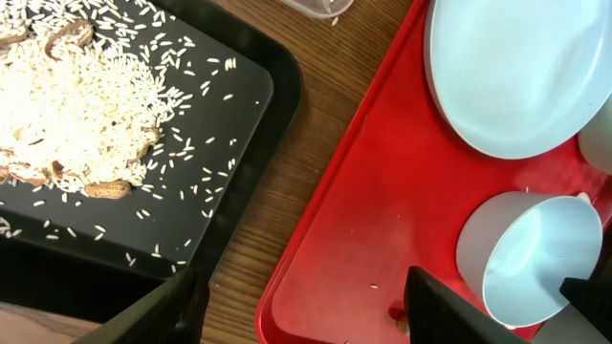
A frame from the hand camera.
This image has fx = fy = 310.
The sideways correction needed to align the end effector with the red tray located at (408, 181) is eight centimetres to the right.
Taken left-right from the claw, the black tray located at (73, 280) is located fourteen centimetres to the left.
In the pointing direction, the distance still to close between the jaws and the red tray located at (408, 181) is fifteen centimetres.
